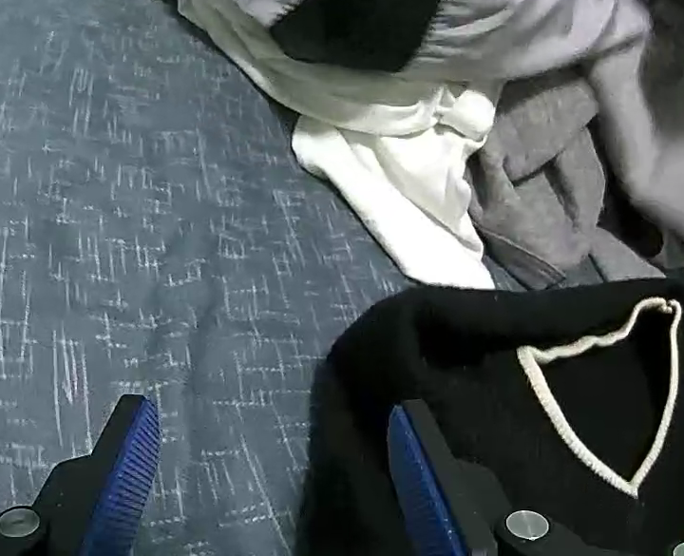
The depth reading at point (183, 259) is 20.4 centimeters.
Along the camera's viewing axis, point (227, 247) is 21.8 centimeters out.
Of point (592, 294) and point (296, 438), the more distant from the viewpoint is point (592, 294).
